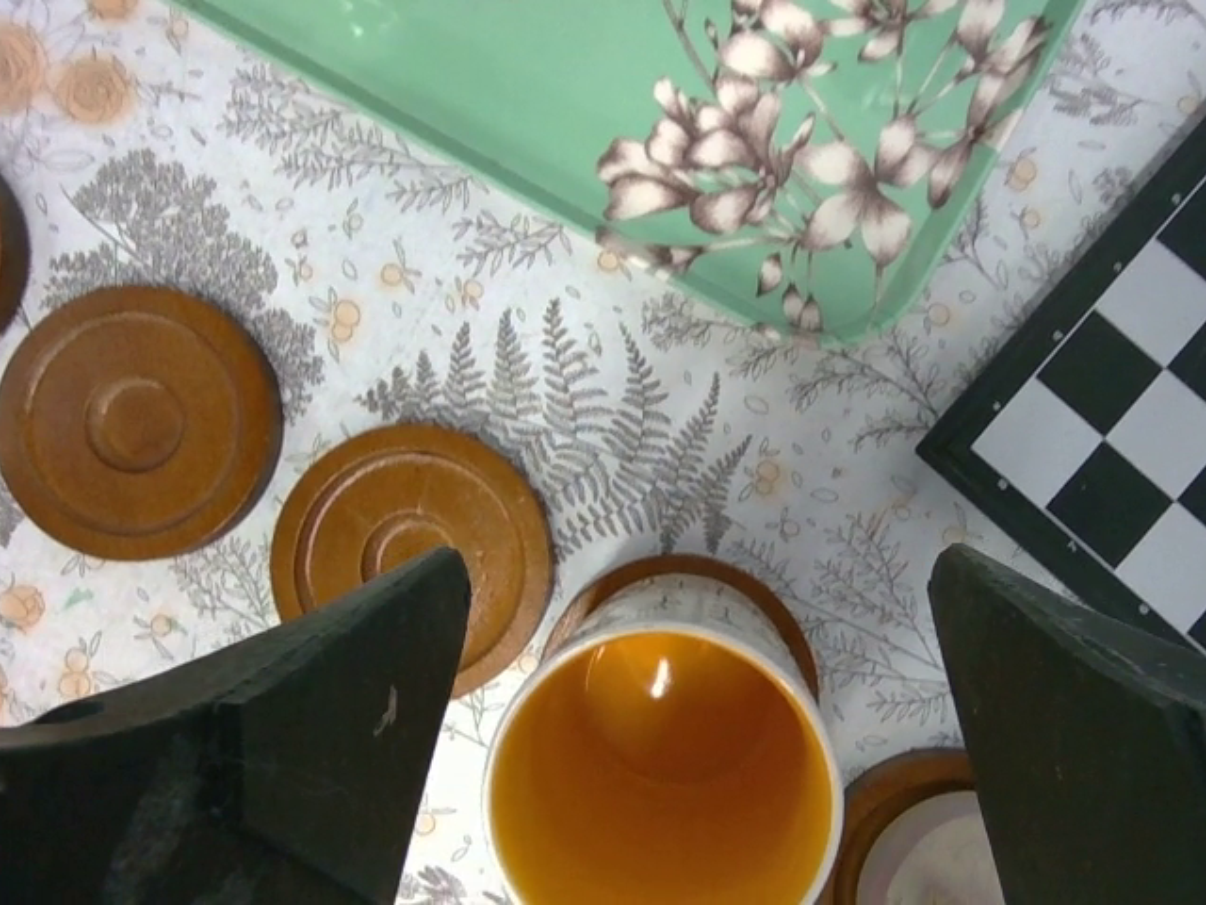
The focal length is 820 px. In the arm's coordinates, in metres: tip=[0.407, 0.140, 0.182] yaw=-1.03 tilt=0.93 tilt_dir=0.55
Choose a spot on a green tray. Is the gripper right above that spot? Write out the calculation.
Green tray: at (758, 136)
Where the gripper would land: (707, 533)
Offset right in the picture ≈ 0.021 m
Offset up in the picture ≈ 0.159 m
Picture right, in the arm's axes = (cos(yaw), sin(yaw)) = (cos(-1.03), sin(-1.03)) = (0.515, -0.857)
Picture up, in the arm's axes = (-sin(yaw), cos(yaw)) = (0.857, 0.515)
Move = offset right × picture right + offset up × picture up = 0.021 × (0.515, -0.857) + 0.159 × (0.857, 0.515) = (0.147, 0.064) m
New position = tip + move = (0.407, 0.140) + (0.147, 0.064) = (0.554, 0.204) m
Distance to move = √(0.147² + 0.064²) = 0.160 m
Lined up (within 0.02 m)? 0.160 ≥ 0.02, so no
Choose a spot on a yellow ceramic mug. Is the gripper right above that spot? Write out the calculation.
Yellow ceramic mug: at (664, 800)
Where the gripper would land: (707, 533)
Offset right in the picture ≈ -0.016 m
Offset up in the picture ≈ -0.099 m
Picture right, in the arm's axes = (cos(yaw), sin(yaw)) = (cos(-1.03), sin(-1.03)) = (0.515, -0.857)
Picture up, in the arm's axes = (-sin(yaw), cos(yaw)) = (0.857, 0.515)
Move = offset right × picture right + offset up × picture up = -0.016 × (0.515, -0.857) + (-0.099) × (0.857, 0.515) = (-0.093, -0.037) m
New position = tip + move = (0.407, 0.140) + (-0.093, -0.037) = (0.314, 0.103) m
Distance to move = √((-0.093)² + (-0.037)²) = 0.100 m
Lined up (within 0.02 m)? 0.100 ≥ 0.02, so no
